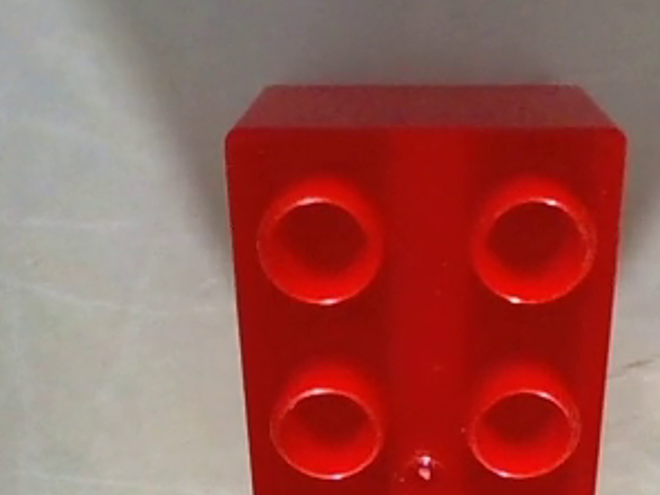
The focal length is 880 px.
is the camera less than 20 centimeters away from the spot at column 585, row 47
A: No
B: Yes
B
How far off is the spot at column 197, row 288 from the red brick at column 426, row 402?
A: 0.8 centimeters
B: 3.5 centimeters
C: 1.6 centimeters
B
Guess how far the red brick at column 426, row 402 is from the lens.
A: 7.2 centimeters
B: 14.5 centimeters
A
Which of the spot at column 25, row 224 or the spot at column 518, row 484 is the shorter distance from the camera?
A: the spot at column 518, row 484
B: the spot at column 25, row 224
A
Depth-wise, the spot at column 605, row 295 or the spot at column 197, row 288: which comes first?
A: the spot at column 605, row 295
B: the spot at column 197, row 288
A
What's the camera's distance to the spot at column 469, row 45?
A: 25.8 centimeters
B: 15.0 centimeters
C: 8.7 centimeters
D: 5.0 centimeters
C
